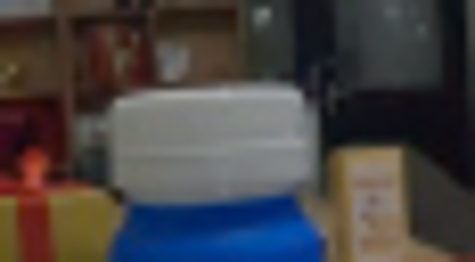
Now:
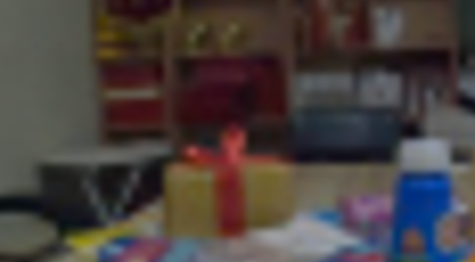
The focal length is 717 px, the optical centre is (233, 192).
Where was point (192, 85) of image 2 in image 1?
out of view
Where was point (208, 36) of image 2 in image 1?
out of view
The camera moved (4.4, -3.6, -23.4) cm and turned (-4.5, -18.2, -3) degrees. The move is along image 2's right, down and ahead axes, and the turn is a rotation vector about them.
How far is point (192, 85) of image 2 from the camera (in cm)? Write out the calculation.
Same point in image 1: out of view, so can't triangulate
Estimated depth ~ 347.9 cm
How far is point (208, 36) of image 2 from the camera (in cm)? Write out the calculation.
Same point in image 1: out of view, so can't triangulate
Estimated depth ~ 359.5 cm
